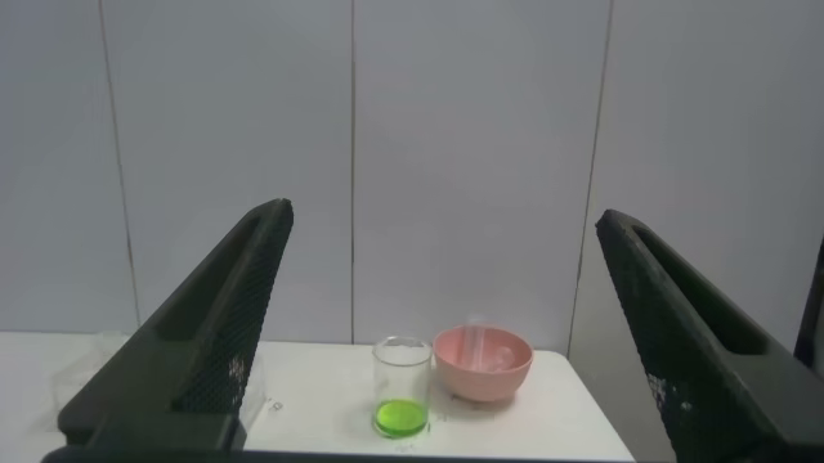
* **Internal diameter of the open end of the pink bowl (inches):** 6 inches
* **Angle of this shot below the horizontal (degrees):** 13°
